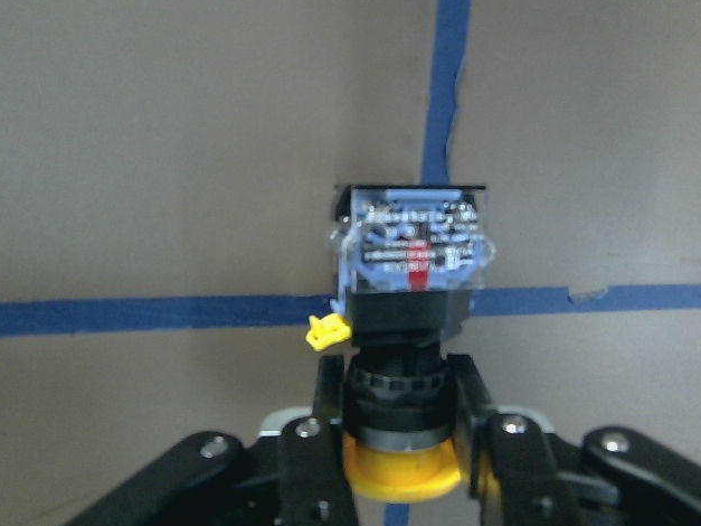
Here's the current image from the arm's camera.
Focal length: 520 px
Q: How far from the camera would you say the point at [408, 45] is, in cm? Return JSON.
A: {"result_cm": 15}
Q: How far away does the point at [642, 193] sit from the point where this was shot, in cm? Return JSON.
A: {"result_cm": 18}
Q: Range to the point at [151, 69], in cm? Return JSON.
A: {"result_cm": 13}
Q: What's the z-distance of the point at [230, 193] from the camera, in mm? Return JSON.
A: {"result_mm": 143}
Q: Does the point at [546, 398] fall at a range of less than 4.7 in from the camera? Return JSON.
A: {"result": false}
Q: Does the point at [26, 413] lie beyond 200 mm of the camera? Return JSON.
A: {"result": false}
